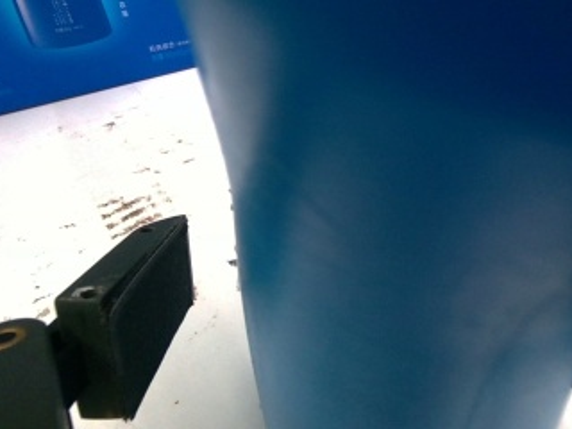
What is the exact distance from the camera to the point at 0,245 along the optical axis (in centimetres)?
22.4

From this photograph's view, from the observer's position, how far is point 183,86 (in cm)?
39.0

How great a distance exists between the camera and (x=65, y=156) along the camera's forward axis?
0.976 ft

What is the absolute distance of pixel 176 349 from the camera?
0.164 m

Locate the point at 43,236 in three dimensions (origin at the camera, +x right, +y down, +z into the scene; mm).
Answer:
(-137, 13, 228)

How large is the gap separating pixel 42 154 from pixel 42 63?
11.2 centimetres

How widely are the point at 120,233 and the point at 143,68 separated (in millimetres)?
247

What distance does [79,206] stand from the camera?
0.811 ft

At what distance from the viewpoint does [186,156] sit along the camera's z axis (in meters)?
0.285

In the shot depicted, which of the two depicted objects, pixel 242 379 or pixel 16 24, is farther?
pixel 16 24

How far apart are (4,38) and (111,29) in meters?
0.084

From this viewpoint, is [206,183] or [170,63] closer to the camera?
[206,183]

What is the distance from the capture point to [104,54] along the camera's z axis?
1.243 feet

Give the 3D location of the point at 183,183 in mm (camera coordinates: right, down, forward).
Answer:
(-67, -20, 259)

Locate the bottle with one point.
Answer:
(429, 222)

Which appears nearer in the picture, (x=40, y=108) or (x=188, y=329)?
(x=188, y=329)

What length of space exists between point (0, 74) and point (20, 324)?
1.223 feet

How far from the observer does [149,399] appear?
14.8 centimetres
